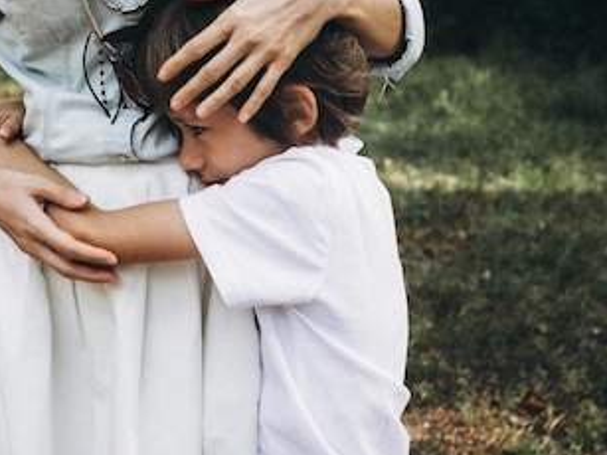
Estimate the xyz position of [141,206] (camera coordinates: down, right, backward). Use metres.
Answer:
(-0.03, -0.25, -1.32)

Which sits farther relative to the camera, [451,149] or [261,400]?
[451,149]

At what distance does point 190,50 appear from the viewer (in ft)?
4.07

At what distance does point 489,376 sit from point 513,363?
0.15m

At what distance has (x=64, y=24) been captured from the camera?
141 centimetres

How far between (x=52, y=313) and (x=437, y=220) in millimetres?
4005

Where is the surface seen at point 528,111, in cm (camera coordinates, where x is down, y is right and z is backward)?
(-102, 195, -802)

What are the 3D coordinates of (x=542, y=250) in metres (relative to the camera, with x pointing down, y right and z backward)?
(0.11, 1.23, -4.82)

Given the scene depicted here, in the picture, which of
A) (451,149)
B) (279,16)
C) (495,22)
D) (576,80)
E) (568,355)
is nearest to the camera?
(279,16)

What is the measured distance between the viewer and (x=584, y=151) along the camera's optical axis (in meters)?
6.77

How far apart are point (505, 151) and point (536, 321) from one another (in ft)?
9.31

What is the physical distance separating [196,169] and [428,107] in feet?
23.4

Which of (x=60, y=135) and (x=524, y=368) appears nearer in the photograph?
(x=60, y=135)

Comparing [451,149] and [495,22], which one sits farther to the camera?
[495,22]

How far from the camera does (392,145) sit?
699 cm

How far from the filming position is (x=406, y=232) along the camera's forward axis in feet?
16.7

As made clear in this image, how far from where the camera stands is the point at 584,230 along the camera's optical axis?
5107 millimetres

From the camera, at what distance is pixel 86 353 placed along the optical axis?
145cm

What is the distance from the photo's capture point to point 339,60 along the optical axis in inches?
55.5

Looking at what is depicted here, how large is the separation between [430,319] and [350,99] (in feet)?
8.96

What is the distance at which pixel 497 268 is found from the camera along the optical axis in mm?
4619

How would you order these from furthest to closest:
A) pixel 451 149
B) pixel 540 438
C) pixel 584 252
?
pixel 451 149, pixel 584 252, pixel 540 438

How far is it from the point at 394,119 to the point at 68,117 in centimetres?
670
